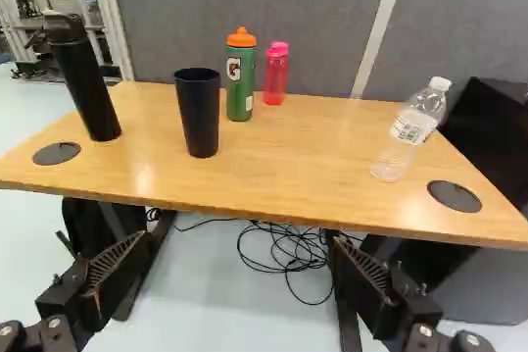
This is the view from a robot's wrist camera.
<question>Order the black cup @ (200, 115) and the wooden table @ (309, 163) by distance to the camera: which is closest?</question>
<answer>The black cup.</answer>
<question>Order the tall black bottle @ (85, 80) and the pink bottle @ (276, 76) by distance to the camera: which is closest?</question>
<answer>The tall black bottle.</answer>
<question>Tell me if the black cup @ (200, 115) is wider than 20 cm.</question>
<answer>No.</answer>
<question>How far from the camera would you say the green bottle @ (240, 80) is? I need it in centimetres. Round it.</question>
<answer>60 cm.</answer>
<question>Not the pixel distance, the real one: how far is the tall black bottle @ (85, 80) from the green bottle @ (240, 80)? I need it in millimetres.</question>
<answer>348 mm.</answer>
